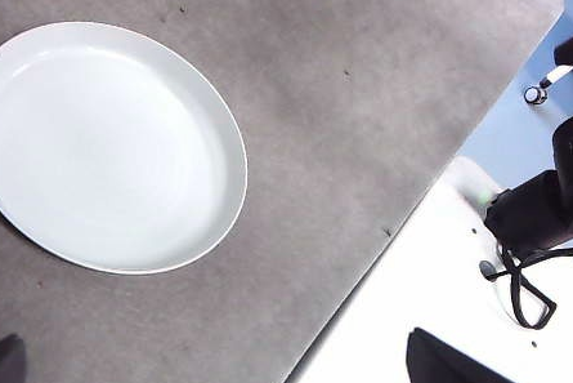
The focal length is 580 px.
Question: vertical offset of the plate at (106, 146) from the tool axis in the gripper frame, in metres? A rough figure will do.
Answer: Down 0.03 m

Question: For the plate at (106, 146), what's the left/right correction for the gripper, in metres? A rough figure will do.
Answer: Left 0.08 m

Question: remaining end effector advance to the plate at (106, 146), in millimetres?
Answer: About 279 mm

